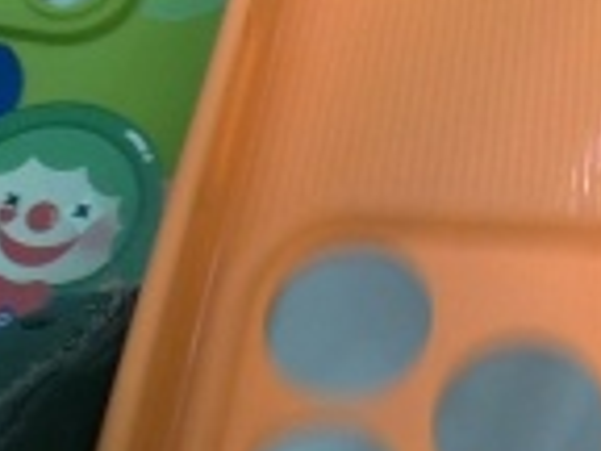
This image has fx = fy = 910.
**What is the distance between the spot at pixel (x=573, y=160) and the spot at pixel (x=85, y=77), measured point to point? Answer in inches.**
4.7 inches

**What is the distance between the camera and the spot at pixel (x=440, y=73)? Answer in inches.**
4.1 inches

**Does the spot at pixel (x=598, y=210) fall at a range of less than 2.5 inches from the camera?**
no

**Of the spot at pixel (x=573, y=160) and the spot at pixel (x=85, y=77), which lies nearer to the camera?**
the spot at pixel (x=573, y=160)

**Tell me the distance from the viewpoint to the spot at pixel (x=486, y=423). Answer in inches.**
6.3 inches

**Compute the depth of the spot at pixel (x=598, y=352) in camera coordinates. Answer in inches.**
3.4 inches

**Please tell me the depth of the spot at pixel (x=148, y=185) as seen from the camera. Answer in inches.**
7.0 inches

